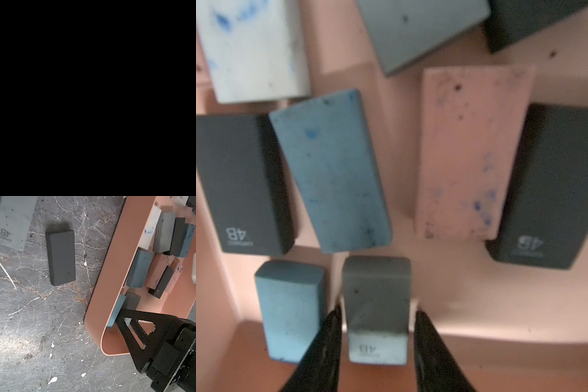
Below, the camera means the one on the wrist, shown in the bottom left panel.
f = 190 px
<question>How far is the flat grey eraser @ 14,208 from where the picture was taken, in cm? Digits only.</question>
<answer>13.6</answer>
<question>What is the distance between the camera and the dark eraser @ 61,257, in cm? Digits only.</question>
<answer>17.5</answer>
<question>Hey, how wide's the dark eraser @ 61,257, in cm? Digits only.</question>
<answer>2.6</answer>
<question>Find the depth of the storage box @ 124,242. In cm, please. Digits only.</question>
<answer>19.2</answer>
